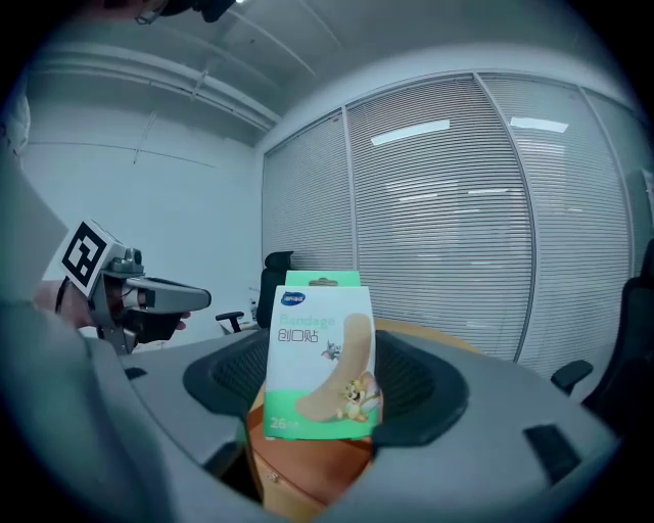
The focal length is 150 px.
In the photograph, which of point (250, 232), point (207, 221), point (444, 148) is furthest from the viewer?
point (250, 232)

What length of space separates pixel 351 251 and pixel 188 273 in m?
1.567

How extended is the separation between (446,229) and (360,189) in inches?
23.66

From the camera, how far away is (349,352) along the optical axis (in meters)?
0.081

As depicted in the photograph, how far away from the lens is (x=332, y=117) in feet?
3.631

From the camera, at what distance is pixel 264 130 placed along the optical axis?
1581 millimetres

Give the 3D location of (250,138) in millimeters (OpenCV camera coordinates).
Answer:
(-1086, -1709, 1740)

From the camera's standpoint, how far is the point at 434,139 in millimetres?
699

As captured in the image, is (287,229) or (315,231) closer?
(315,231)

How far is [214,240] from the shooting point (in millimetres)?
1454

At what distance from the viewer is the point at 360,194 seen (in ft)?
3.301

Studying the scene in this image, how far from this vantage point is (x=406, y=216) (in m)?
0.849

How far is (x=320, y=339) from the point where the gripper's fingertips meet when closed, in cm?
2.3

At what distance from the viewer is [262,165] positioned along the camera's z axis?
5.369 ft

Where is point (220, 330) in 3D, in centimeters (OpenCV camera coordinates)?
(-122.0, 82.4, 146.1)

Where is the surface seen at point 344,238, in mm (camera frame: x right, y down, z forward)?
(127, -142, 1098)

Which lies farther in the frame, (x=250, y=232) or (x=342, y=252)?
(x=250, y=232)

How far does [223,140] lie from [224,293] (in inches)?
74.05

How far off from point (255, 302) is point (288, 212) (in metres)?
1.012

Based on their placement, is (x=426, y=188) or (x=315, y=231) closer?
(x=426, y=188)

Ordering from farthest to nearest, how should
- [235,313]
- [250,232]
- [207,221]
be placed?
1. [250,232]
2. [207,221]
3. [235,313]

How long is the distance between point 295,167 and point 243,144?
110.5 centimetres

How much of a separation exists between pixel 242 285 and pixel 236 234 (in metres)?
0.620

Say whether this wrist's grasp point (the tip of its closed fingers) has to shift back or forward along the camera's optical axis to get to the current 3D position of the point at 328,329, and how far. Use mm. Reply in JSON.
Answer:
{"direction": "back", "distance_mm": 18}

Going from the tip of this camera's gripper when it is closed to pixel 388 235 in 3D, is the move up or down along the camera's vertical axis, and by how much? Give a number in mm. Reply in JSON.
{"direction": "up", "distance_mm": 195}

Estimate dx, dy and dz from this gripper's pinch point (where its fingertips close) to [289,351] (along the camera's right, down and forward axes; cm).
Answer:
(-1.4, 0.0, -2.8)

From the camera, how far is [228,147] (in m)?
1.500
